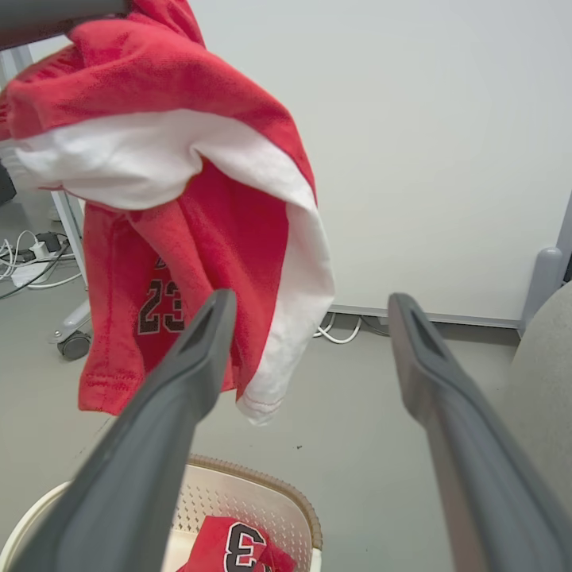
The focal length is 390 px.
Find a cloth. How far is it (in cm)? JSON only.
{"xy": [139, 128], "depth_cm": 11.9}
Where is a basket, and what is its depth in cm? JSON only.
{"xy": [224, 489], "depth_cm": 44.5}
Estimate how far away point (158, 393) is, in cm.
7.3
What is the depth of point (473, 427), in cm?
6.6
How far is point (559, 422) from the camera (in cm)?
33.1
